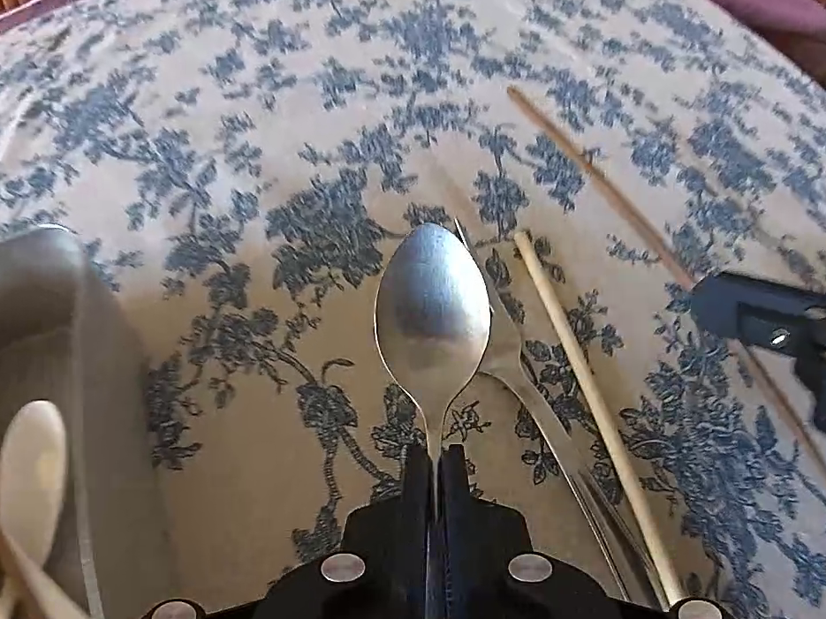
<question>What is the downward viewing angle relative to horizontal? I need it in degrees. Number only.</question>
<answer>55</answer>
